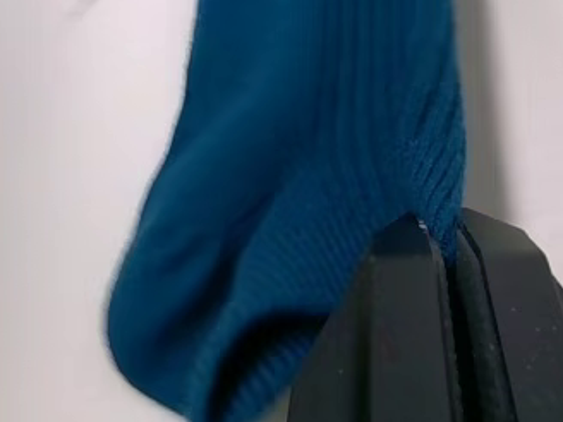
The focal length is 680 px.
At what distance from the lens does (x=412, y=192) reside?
0.378ft

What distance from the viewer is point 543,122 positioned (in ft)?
0.413

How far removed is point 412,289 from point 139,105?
10.9cm

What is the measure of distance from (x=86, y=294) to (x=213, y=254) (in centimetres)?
3.2

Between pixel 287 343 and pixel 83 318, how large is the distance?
0.048 m

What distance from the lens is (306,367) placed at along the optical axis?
0.226 ft

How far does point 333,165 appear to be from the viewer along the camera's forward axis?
12.5 centimetres

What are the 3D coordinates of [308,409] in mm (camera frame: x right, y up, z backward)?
(3, -19, -65)

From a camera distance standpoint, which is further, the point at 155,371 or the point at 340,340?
the point at 155,371

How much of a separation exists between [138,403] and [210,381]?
2.0cm

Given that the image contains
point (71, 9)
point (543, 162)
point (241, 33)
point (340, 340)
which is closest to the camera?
point (340, 340)

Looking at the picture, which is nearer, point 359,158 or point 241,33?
point 359,158

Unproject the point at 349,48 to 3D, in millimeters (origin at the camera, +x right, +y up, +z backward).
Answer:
(14, 33, -136)

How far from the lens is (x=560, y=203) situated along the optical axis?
4.66 inches

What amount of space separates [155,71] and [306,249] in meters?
0.071

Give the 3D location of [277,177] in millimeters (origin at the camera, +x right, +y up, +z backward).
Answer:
(-1, 6, -130)

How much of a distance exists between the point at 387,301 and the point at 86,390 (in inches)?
3.31

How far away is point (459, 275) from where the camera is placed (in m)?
0.077

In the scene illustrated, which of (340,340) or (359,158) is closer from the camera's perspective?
(340,340)

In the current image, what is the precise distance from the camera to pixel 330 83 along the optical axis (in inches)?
5.24

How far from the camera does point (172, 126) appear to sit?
15.4 centimetres

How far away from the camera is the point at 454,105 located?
0.123 m

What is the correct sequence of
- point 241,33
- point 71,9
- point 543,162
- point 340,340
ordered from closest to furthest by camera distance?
point 340,340 → point 543,162 → point 241,33 → point 71,9
